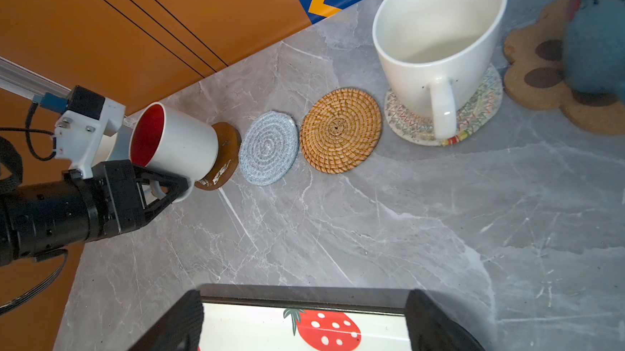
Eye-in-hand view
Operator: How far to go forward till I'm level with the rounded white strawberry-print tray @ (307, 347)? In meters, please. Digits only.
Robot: 0.076
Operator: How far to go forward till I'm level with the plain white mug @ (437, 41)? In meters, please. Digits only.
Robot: 0.177
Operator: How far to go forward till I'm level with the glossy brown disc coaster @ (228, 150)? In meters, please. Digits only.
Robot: 0.287
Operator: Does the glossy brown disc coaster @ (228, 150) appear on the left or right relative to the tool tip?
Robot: left
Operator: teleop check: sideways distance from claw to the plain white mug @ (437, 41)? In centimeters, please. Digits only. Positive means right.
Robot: 11.9
